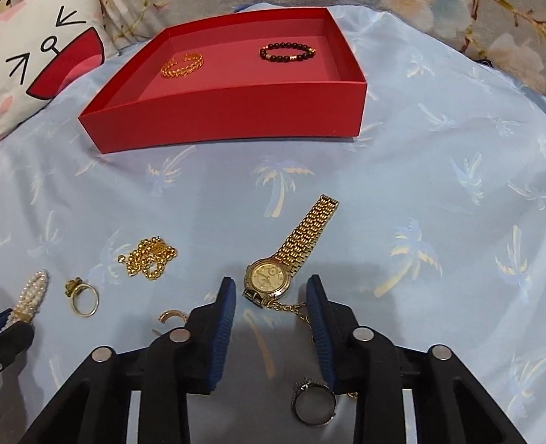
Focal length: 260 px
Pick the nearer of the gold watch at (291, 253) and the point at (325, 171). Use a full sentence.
Measured from the camera, the closer of the gold watch at (291, 253) and the point at (325, 171) is the gold watch at (291, 253).
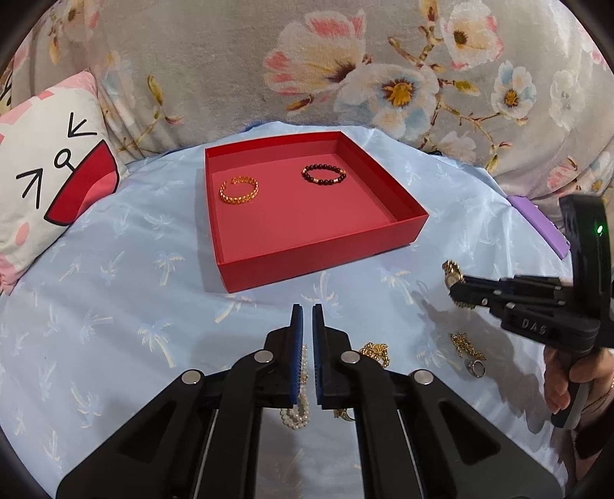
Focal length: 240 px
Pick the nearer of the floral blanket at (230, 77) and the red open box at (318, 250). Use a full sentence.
Measured from the camera, the closer of the floral blanket at (230, 77) and the red open box at (318, 250) is the red open box.
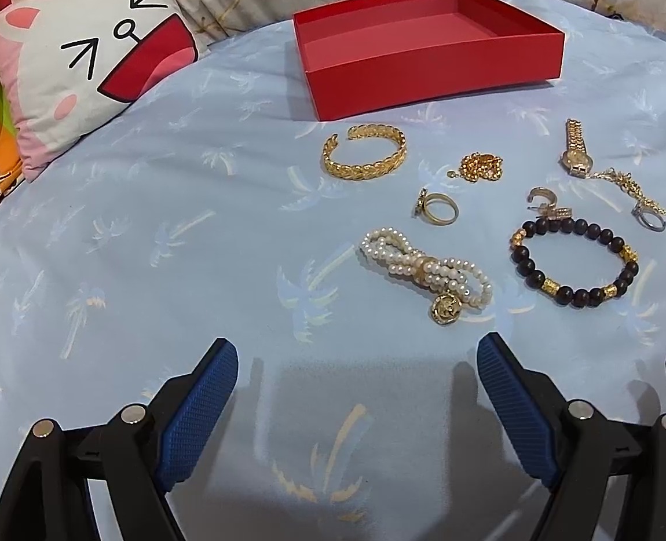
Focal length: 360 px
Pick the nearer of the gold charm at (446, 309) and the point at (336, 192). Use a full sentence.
Measured from the camera, the closer of the gold charm at (446, 309) and the point at (336, 192) is the gold charm at (446, 309).
